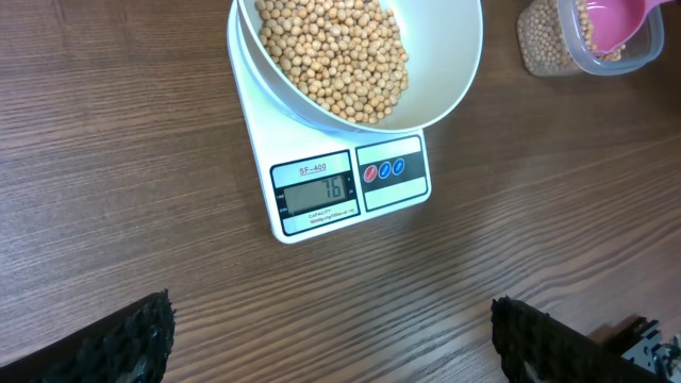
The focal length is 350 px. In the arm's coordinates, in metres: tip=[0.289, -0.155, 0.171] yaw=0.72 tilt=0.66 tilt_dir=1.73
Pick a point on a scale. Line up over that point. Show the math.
Scale: pixel (342, 177)
Going straight down, the gripper lands at: (249, 255)
Gap right in the image ≈ 0.068 m
Gap up in the image ≈ 0.063 m
Image right, in the arm's axes = (cos(yaw), sin(yaw)) = (cos(0.72), sin(0.72)) = (0.752, 0.659)
Image up, in the arm's axes = (-sin(yaw), cos(yaw)) = (-0.659, 0.752)
Move = gap right × image right + gap up × image up = 0.068 × (0.752, 0.659) + 0.063 × (-0.659, 0.752) = (0.010, 0.092) m
New position = tip + move = (0.289, -0.155) + (0.010, 0.092) = (0.299, -0.063) m
Distance to move = √(0.010² + 0.092²) = 0.093 m
Already lined up (within 0.02 m)? 0.093 ≥ 0.02, so no
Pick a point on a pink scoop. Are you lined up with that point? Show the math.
Pink scoop: pixel (611, 32)
Going straight down, the gripper lands at: (249, 255)
Gap right in the image ≈ 0.345 m
Gap up in the image ≈ 0.222 m
Image right, in the arm's axes = (cos(yaw), sin(yaw)) = (cos(0.72), sin(0.72)) = (0.752, 0.659)
Image up, in the arm's axes = (-sin(yaw), cos(yaw)) = (-0.659, 0.752)
Move = gap right × image right + gap up × image up = 0.345 × (0.752, 0.659) + 0.222 × (-0.659, 0.752) = (0.113, 0.394) m
New position = tip + move = (0.289, -0.155) + (0.113, 0.394) = (0.402, 0.239) m
Distance to move = √(0.113² + 0.394²) = 0.410 m
Lined up (within 0.02 m)? 0.410 ≥ 0.02, so no
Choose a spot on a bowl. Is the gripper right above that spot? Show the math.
Bowl: pixel (441, 22)
Going straight down, the gripper lands at: (249, 255)
Gap right in the image ≈ 0.125 m
Gap up in the image ≈ 0.176 m
Image right, in the arm's axes = (cos(yaw), sin(yaw)) = (cos(0.72), sin(0.72)) = (0.752, 0.659)
Image up, in the arm's axes = (-sin(yaw), cos(yaw)) = (-0.659, 0.752)
Move = gap right × image right + gap up × image up = 0.125 × (0.752, 0.659) + 0.176 × (-0.659, 0.752) = (-0.022, 0.215) m
New position = tip + move = (0.289, -0.155) + (-0.022, 0.215) = (0.267, 0.060) m
Distance to move = √((-0.022)² + 0.215²) = 0.216 m
Lined up (within 0.02 m)? 0.216 ≥ 0.02, so no
